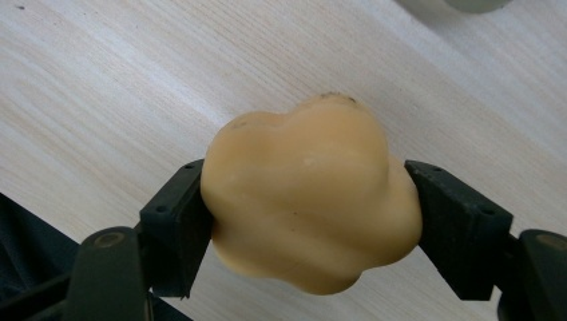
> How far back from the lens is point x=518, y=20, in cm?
Around 12.3 centimetres
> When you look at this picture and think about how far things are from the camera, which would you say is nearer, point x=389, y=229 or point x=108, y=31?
Point x=389, y=229
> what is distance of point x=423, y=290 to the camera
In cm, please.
Around 15.8 centimetres
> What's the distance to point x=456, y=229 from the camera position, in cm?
Around 7.2 centimetres
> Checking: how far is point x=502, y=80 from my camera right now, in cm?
Around 12.9 centimetres
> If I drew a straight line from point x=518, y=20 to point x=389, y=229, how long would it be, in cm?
Around 11.6 centimetres
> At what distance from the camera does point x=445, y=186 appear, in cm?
Around 7.9 centimetres
